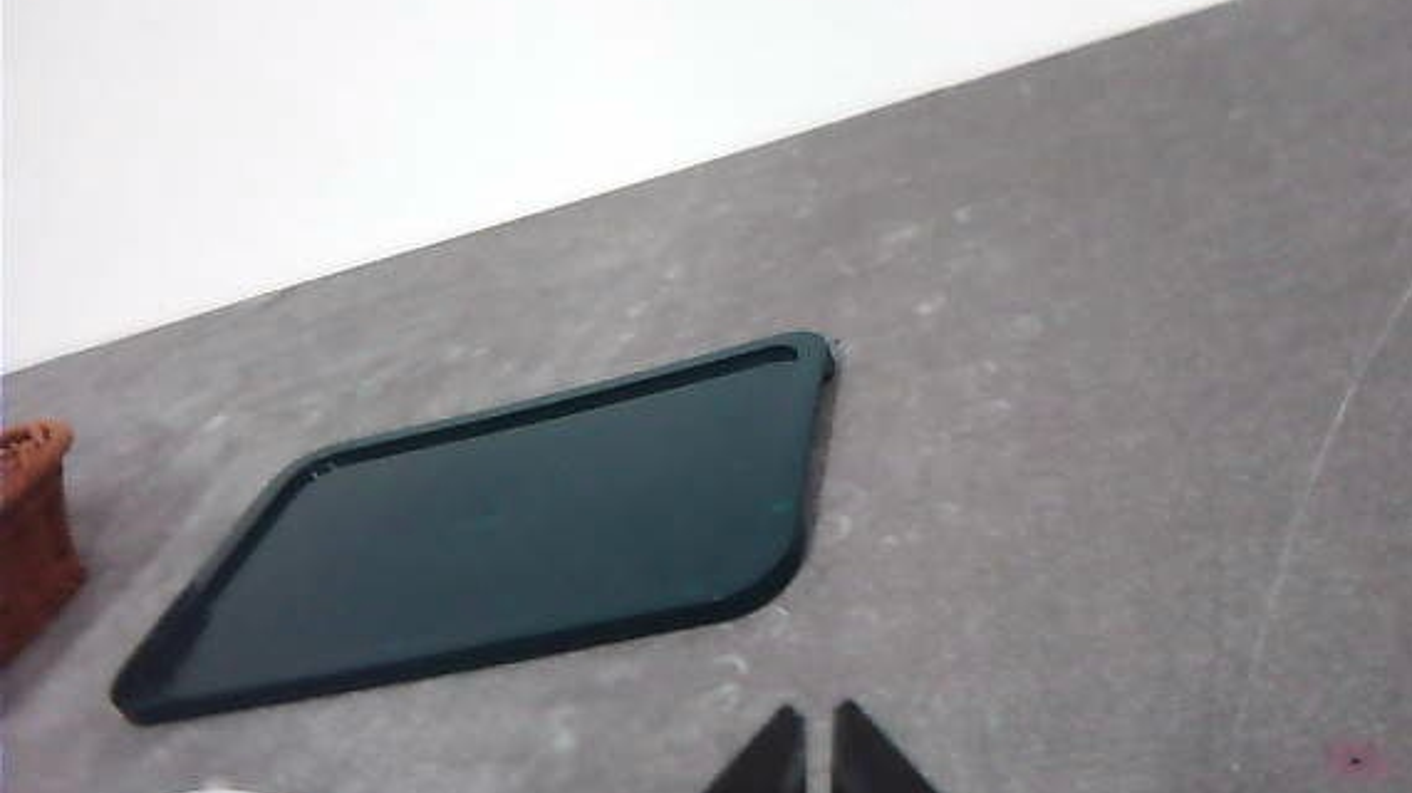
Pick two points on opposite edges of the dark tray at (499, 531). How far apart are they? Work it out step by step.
Actual size ≈ 27.2 cm
Edges: (149, 629), (824, 459)
Apparent size = √((824 - 149)² + (629 - 459)²) = 696 px
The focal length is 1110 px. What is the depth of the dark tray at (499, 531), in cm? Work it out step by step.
Depth = focal length · actual size / apparent size = 1110 · 27.2 / 696 = 43.4 cm
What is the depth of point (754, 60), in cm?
68.3
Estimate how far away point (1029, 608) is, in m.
0.30
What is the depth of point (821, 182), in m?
0.62
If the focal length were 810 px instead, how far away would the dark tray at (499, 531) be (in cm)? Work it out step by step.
Depth = focal length · actual size / apparent size = 810 · 27.2 / 696 = 31.7 cm
